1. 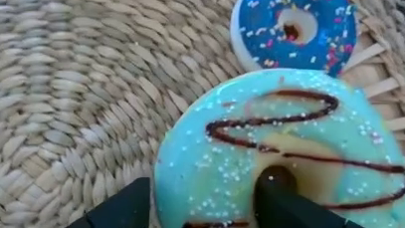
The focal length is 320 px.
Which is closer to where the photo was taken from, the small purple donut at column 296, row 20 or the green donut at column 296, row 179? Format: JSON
{"result": "green donut"}
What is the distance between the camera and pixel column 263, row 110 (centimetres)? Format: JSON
{"result_cm": 9.9}
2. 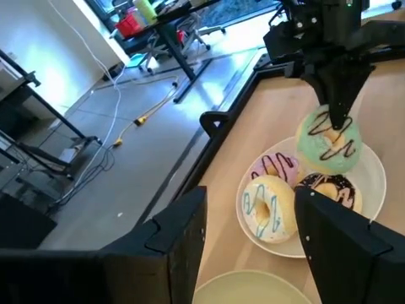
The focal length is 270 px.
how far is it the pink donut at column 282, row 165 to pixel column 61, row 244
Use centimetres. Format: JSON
{"result_cm": 273.9}
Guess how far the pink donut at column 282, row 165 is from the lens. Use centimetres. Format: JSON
{"result_cm": 38.2}
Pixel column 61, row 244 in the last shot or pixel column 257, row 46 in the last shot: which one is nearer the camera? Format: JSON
{"result": "pixel column 61, row 244 in the last shot"}
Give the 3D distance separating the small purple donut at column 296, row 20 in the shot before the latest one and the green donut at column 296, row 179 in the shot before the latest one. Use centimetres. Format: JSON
{"result_cm": 6.5}
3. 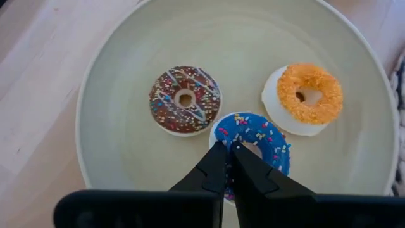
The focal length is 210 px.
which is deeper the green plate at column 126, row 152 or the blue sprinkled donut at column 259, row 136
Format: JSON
{"result": "green plate"}
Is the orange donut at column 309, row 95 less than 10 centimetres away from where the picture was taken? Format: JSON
{"result": false}
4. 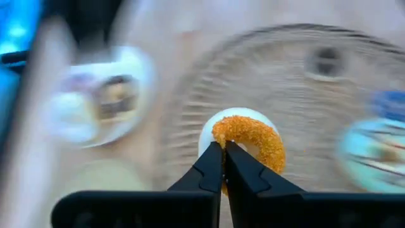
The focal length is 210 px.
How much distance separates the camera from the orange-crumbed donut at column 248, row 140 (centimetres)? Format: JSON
{"result_cm": 11.4}
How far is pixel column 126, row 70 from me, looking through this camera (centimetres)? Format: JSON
{"result_cm": 36.9}
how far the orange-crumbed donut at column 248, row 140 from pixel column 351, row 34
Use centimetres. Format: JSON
{"result_cm": 29.6}
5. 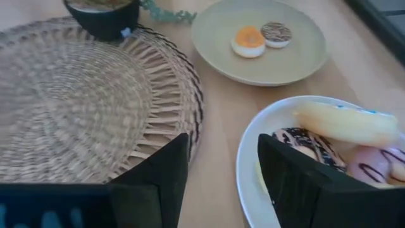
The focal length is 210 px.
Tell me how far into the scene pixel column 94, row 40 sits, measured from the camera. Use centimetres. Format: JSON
{"result_cm": 31.9}
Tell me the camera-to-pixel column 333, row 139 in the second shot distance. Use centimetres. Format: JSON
{"result_cm": 30.7}
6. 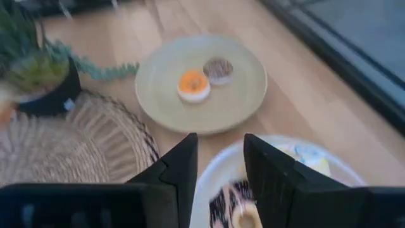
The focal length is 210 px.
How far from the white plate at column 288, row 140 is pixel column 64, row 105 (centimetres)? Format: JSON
{"result_cm": 30.5}
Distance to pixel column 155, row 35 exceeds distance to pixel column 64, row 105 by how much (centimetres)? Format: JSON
{"result_cm": 12.3}
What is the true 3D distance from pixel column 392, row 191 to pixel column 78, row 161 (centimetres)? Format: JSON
{"result_cm": 30.1}
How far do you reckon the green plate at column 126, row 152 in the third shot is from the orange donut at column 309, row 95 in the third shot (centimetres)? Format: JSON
{"result_cm": 12.1}
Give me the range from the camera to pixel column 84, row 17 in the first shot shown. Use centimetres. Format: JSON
{"result_cm": 13.3}
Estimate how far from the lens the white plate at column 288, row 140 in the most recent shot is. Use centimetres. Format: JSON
{"result_cm": 24.7}
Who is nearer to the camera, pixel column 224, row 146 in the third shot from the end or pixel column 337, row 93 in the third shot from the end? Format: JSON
{"result": "pixel column 224, row 146 in the third shot from the end"}
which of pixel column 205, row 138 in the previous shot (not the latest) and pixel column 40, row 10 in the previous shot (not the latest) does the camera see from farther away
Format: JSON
{"result": "pixel column 40, row 10 in the previous shot (not the latest)"}
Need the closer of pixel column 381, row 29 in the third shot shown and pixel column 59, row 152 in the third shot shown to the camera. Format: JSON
{"result": "pixel column 59, row 152 in the third shot shown"}
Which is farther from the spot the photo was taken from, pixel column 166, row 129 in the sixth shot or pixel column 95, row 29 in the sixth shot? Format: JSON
{"result": "pixel column 95, row 29 in the sixth shot"}
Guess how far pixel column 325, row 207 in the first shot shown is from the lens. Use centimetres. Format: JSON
{"result_cm": 10.2}
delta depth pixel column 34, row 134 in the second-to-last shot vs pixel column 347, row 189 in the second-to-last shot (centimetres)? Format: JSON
{"result_cm": 17.5}
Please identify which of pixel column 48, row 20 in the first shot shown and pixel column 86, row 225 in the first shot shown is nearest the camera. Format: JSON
{"result": "pixel column 86, row 225 in the first shot shown"}
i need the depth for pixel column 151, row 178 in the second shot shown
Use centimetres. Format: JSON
{"result_cm": 253.7}
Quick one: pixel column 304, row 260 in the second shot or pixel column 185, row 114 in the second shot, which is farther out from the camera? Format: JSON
{"result": "pixel column 185, row 114 in the second shot"}
